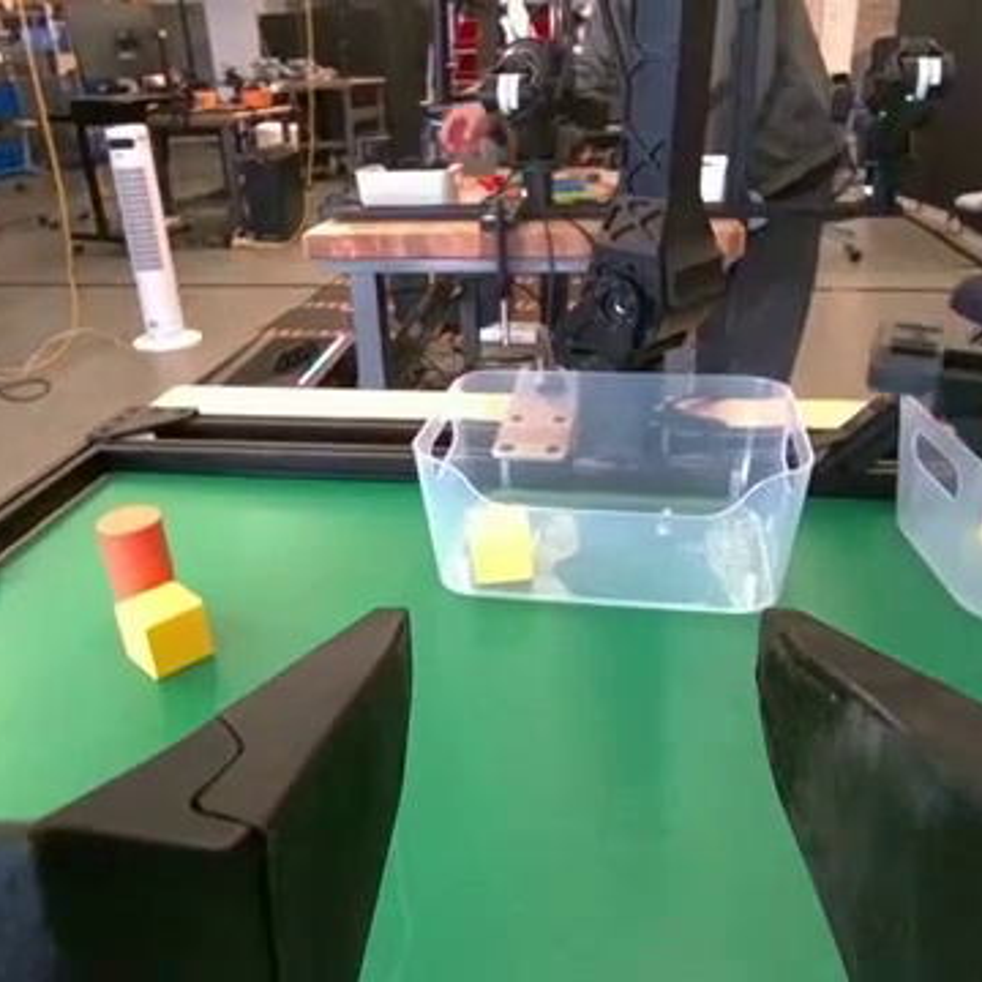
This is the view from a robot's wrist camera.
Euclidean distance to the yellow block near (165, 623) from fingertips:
0.34 m
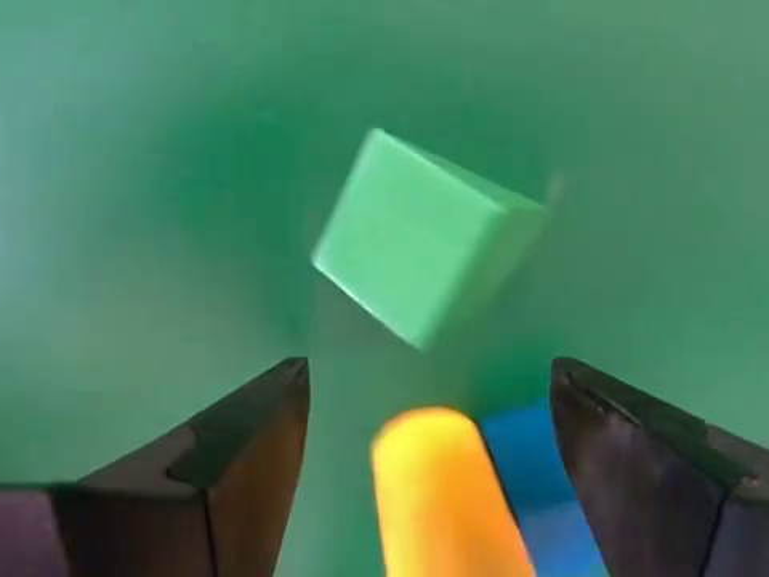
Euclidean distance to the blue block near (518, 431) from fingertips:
0.03 m
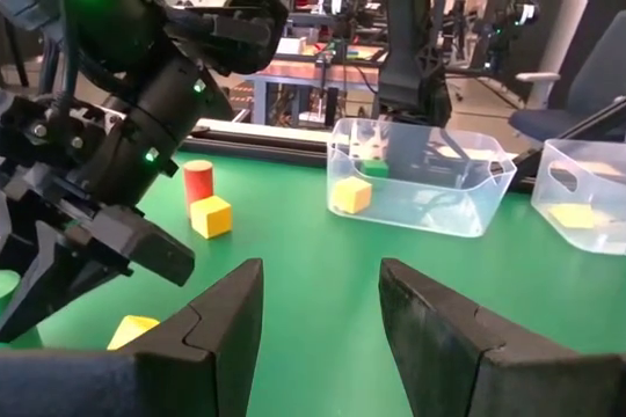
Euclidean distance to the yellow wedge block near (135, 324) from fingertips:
0.19 m
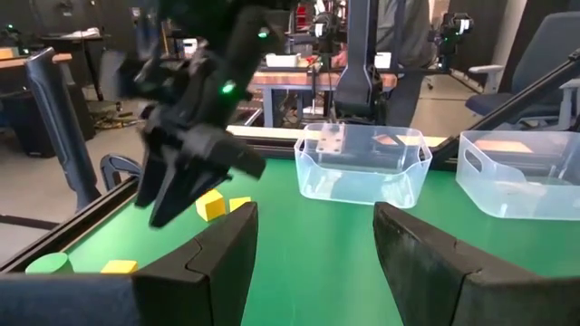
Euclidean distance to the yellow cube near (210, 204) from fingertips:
0.32 m
